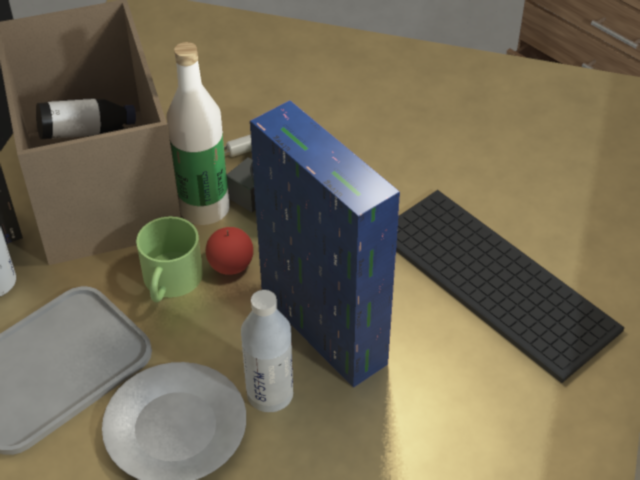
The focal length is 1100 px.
Which of the bottle at (267, 354) and the charger at (238, 146) is at the greater distance from the camera? Answer in a sentence.
=> That would be the charger.
Estimate the distance between the camera and the mug at (170, 246). Answer in m. Answer in a sentence.
=> That's 1.61 meters.
In terms of distance to the camera, which is greater: the spot at (353, 235) or the spot at (579, 52)? Answer in a sentence.
=> The spot at (579, 52) is more distant.
At what distance from the camera does the spot at (141, 383) appear, in m? Tell me briefly.
=> 1.45 meters from the camera.
What distance separates the plate at (174, 422) from the camera, in m? Tell me briefly.
=> Looks like 1.42 meters.
I need the actual distance from the charger at (238, 146) to the bottle at (267, 354), not the on-screen one. Answer in m. Tell me briefly.
=> ~0.50 meters
